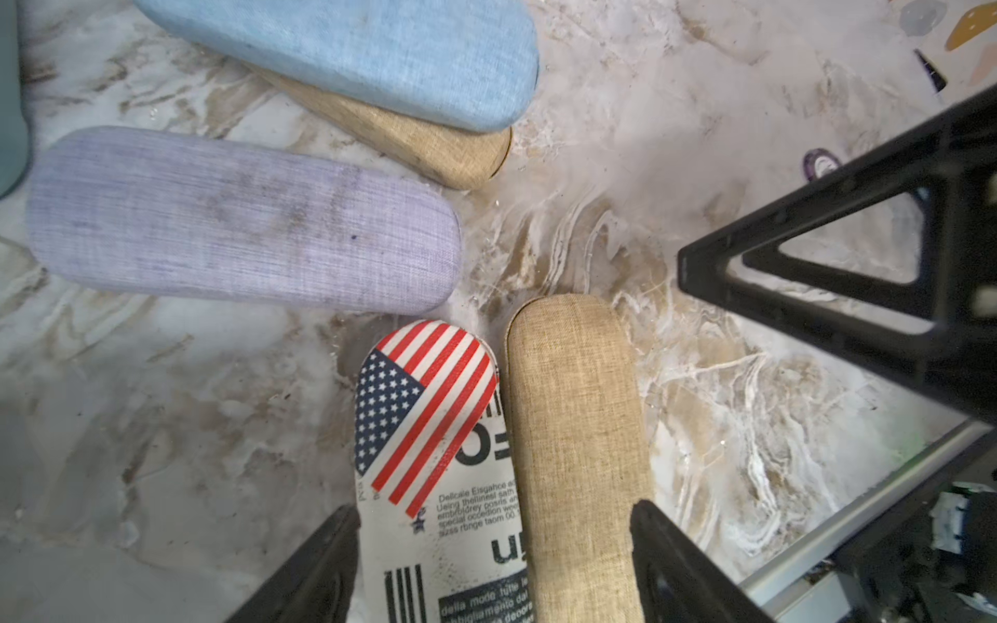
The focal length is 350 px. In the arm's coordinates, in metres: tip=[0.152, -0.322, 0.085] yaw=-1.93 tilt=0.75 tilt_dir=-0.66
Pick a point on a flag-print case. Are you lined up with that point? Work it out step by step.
Flag-print case: at (438, 502)
Where the gripper would land if it went straight down: (462, 490)
Gap right in the picture: about -0.009 m
Gap up in the picture: about -0.004 m
Picture right, in the arm's axes = (cos(yaw), sin(yaw)) = (cos(-1.93), sin(-1.93)) = (-0.352, -0.936)
Picture up, in the arm's axes = (-sin(yaw), cos(yaw)) = (0.936, -0.352)
Move = gap right * picture right + gap up * picture up = -0.009 * (-0.352, -0.936) + (-0.004) * (0.936, -0.352) = (-0.001, 0.010) m
New position = tip + move = (0.152, -0.322) + (-0.001, 0.010) = (0.151, -0.312) m
Distance to move = sqrt((-0.001)^2 + 0.010^2) = 0.010 m
Lined up (within 0.02 m)? 0.010 < 0.02, so yes
